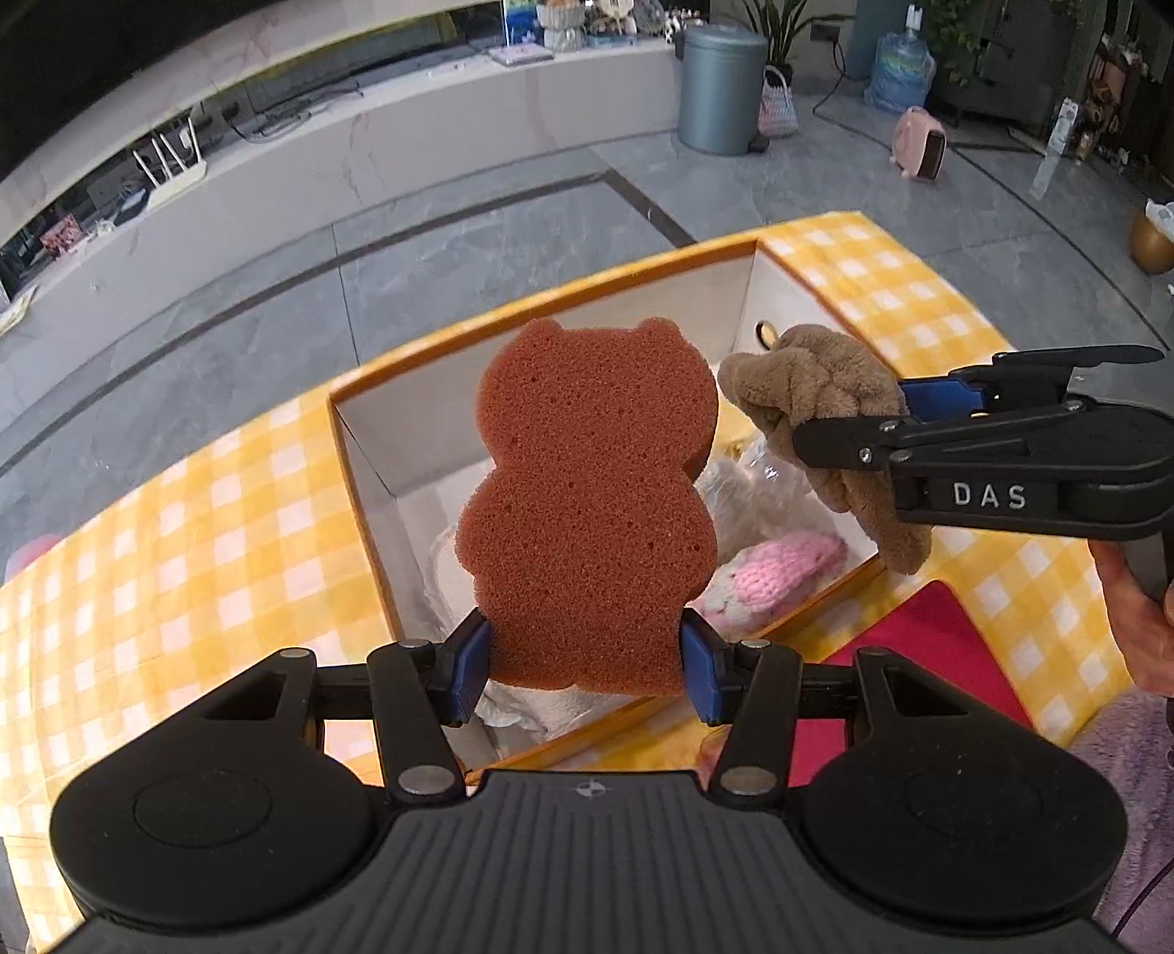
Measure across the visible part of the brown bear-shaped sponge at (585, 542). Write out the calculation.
Actual size ≈ 9.6 cm
Endpoints: (584, 688), (588, 329)
Size in pixels = √((588 − 584)² + (688 − 329)²) = 359 px
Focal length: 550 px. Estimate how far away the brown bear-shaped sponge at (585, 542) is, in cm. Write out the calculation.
Depth = focal length × actual size / size in pixels = 550 × 9.6 / 359 = 14.7 cm
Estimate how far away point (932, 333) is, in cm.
43.0
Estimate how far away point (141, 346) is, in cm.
111.8
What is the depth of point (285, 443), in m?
0.388
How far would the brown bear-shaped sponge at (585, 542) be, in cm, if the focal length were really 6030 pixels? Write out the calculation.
Depth = focal length × actual size / size in pixels = 6030 × 9.6 / 359 = 161.2 cm
